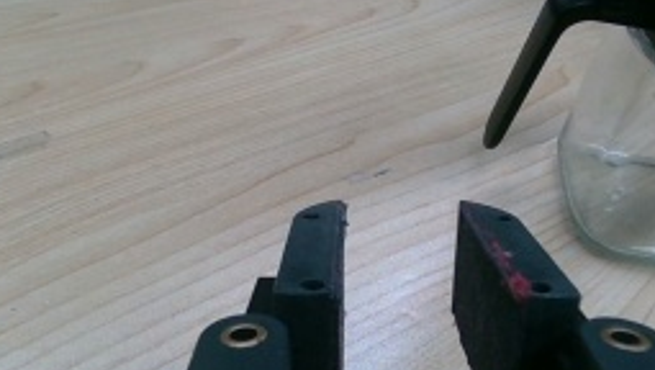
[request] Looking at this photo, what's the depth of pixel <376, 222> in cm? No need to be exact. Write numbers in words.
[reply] nineteen centimetres
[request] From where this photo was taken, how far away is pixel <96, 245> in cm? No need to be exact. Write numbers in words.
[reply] seventeen centimetres
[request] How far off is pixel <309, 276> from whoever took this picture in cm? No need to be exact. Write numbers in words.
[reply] eight centimetres
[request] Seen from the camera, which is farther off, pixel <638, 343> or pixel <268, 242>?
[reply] pixel <268, 242>
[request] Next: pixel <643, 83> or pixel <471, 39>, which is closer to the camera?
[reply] pixel <643, 83>
